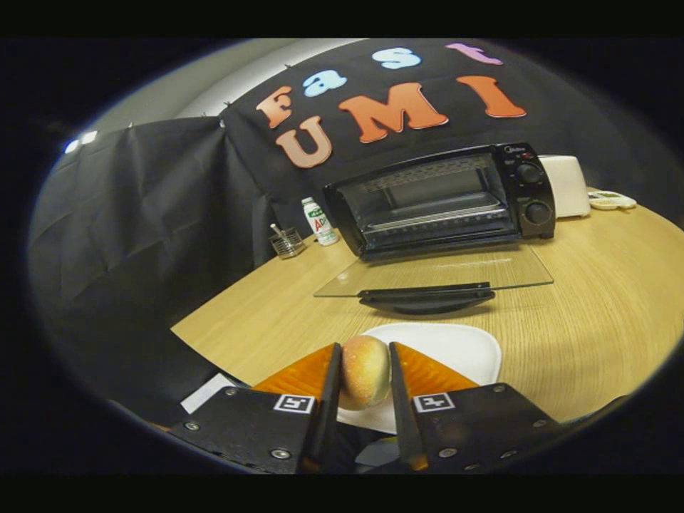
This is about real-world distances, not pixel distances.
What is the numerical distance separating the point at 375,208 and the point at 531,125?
2.280 feet

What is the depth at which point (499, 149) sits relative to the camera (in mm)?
229

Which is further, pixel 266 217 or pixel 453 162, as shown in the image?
pixel 266 217

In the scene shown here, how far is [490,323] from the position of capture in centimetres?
18.2

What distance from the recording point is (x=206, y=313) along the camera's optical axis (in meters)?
0.589

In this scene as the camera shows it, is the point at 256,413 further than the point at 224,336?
No

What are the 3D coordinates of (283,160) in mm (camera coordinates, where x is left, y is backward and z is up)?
(312, -1080, 563)

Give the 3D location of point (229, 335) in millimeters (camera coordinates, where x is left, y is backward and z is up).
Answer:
(228, -398, -175)

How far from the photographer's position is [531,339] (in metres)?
0.138

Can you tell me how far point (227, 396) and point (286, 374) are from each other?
3.8cm

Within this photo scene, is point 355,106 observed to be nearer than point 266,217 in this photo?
Yes

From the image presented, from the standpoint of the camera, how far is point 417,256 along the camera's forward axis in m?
0.392

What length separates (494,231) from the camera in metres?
0.295

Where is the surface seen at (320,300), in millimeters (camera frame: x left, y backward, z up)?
(36, -382, -83)

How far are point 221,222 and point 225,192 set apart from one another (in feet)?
0.646

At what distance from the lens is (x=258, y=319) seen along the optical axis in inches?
16.26

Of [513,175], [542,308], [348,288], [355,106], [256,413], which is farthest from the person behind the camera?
[355,106]

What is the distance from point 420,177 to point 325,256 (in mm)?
374

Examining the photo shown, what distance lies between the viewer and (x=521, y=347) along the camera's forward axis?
0.451ft

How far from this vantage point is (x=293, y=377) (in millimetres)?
100

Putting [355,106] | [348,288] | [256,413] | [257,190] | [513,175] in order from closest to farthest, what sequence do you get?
1. [256,413]
2. [513,175]
3. [348,288]
4. [355,106]
5. [257,190]

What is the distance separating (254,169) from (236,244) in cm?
50.6

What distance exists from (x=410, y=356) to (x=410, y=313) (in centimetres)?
12.7
